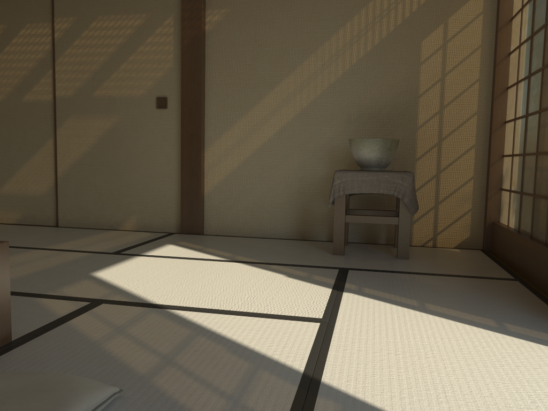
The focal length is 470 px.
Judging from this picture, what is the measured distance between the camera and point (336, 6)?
3807 mm

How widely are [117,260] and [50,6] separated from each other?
279cm

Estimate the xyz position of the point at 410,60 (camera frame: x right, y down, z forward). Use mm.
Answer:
(1069, -1140, 3724)

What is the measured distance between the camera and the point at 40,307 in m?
2.02

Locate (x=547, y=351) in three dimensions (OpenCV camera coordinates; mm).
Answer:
(952, 508, 1653)

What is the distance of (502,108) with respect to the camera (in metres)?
3.55

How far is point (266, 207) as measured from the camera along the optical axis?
13.3ft

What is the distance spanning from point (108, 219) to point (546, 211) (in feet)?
11.5

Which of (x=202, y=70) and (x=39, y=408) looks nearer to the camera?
(x=39, y=408)

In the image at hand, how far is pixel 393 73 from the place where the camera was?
3.76m

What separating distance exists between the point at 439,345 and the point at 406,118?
8.01ft

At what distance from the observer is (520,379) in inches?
56.2

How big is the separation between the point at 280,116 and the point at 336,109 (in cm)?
47

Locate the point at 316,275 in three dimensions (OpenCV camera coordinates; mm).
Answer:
(240, 399, 2708)

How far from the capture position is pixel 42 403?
42.1 inches

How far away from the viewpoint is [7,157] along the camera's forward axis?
4595 mm

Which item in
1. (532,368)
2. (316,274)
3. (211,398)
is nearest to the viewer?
(211,398)

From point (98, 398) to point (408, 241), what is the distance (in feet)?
8.07

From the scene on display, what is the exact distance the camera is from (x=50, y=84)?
4432mm

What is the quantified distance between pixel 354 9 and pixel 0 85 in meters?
3.37

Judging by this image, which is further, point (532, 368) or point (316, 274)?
point (316, 274)

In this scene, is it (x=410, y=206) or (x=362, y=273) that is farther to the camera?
(x=410, y=206)

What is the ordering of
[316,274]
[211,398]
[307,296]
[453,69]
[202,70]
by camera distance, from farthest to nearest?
[202,70] > [453,69] > [316,274] > [307,296] > [211,398]
